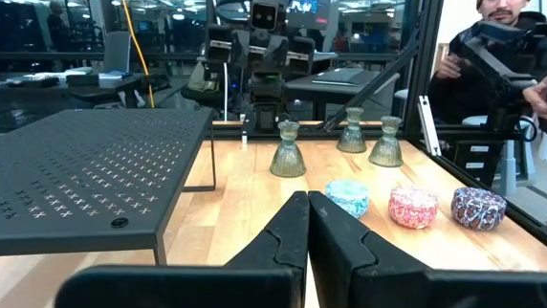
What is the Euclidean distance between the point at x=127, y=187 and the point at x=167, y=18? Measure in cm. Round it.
About 343 centimetres.
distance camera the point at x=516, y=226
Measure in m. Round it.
Roughly 0.43 metres from the viewpoint.
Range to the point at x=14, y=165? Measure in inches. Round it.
Maybe 10 inches.
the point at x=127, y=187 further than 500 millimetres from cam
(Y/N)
N
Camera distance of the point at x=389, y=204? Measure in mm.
Looks like 441 millimetres.
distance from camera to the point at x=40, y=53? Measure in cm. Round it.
The camera is 311 centimetres from the point at x=40, y=53.
